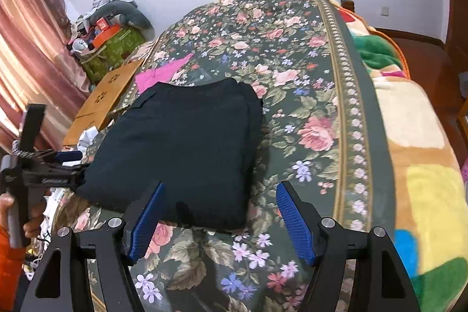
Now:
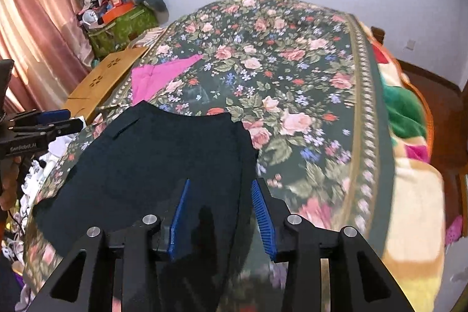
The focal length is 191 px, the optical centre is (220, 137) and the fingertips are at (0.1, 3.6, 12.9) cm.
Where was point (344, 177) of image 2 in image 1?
[333, 97]
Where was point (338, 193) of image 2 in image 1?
[331, 108]
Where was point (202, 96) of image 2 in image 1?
[204, 75]
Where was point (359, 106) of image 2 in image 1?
[333, 54]
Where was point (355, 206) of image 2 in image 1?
[348, 113]
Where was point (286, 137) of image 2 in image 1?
[280, 87]
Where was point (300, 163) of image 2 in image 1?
[295, 98]
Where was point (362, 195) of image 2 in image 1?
[350, 105]
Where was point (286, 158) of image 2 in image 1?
[283, 98]
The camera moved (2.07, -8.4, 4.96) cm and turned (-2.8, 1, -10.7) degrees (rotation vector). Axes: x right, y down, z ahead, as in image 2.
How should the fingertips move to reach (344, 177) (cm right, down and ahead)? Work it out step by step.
In image 1: (333, 97)
Lens distortion: too large to triangulate
Depth ≈ 18.4 cm
Right of the camera ≈ 14.5 cm
Down from the camera ≈ 4.7 cm
Offset = (right, down, depth) − fingertips = (14.5, 4.7, 18.4) − (0.1, 3.6, 12.9) = (14.4, 1.1, 5.5) cm
Between the fingers? no
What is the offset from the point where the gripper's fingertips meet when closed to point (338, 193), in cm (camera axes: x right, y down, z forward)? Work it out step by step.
In image 1: (331, 108)
Lens distortion: too large to triangulate
Depth ≈ 17.6 cm
Right of the camera ≈ 13.1 cm
Down from the camera ≈ 6.2 cm
Offset = (right, down, depth) − fingertips = (13.1, 6.2, 17.6) − (0.1, 3.6, 12.9) = (13.0, 2.6, 4.7) cm
Between the fingers? no
